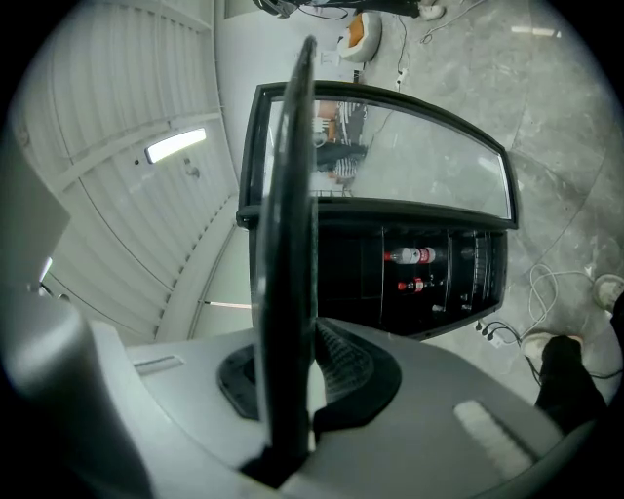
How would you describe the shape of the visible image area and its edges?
The image is a rounded fisheye view with darkened corners.
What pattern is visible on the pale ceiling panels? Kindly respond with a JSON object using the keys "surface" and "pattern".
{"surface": "ceiling panels", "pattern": "parallel ridges"}
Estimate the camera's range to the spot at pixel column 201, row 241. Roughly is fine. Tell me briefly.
Somewhere near 2.3 metres.
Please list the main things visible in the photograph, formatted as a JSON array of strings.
["black cabinet with an open glass door", "bottles with red caps", "ceiling light", "cables", "concrete floor", "person's leg and shoe", "black gripper finger"]
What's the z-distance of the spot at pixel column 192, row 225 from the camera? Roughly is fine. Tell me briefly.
The spot at pixel column 192, row 225 sits about 2.1 metres away.
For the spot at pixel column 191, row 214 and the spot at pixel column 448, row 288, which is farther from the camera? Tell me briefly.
I think the spot at pixel column 191, row 214.
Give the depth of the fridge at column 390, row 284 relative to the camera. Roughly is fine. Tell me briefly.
Maybe 0.5 metres.
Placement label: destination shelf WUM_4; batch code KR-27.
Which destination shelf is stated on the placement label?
The stated destination shelf is WUM_4.
